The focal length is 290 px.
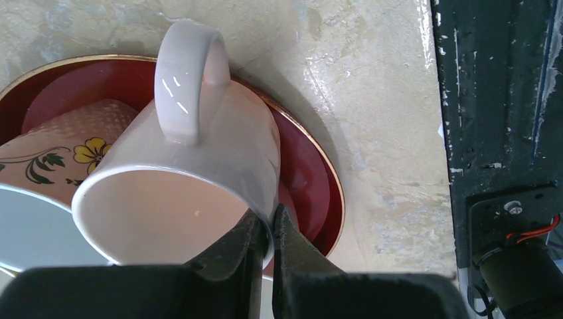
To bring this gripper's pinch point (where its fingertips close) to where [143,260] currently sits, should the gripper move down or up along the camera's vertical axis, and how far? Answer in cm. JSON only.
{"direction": "down", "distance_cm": 2.6}

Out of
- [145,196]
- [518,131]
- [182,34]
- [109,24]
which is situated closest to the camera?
[182,34]

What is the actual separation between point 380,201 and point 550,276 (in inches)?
6.40

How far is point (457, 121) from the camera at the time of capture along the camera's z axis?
0.699ft

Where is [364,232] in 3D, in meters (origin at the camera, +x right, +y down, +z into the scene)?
(0.085, 0.075, 0.306)

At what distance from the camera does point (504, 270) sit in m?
0.278

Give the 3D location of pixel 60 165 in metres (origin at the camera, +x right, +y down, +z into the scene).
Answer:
(-0.114, 0.002, 0.142)

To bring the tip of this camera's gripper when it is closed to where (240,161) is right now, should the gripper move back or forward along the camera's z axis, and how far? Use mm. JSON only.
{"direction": "back", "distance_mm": 34}

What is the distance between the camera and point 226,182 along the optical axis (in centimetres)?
10.3

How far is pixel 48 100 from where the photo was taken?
0.673ft

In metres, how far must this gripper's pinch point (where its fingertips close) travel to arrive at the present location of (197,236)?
0.047

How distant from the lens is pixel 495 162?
23.5 cm

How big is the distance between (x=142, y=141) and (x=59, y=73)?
13.3 cm

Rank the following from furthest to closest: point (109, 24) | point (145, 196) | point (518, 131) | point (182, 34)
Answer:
point (518, 131)
point (109, 24)
point (145, 196)
point (182, 34)

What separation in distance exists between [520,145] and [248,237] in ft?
0.780

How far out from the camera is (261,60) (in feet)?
0.626

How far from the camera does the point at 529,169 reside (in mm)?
237

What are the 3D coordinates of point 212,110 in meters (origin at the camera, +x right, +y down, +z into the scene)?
(-0.032, -0.022, 0.124)

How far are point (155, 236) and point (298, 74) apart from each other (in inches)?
5.29

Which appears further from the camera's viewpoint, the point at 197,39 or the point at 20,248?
the point at 20,248

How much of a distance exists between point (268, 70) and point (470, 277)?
342 millimetres

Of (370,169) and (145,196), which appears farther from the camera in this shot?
(370,169)

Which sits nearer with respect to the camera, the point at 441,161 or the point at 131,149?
the point at 131,149

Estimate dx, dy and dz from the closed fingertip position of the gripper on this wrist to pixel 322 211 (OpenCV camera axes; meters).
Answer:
(0.043, 0.023, 0.130)

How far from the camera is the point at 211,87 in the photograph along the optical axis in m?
0.140

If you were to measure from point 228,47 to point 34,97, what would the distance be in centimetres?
14.6

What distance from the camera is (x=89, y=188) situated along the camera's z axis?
10.7 centimetres
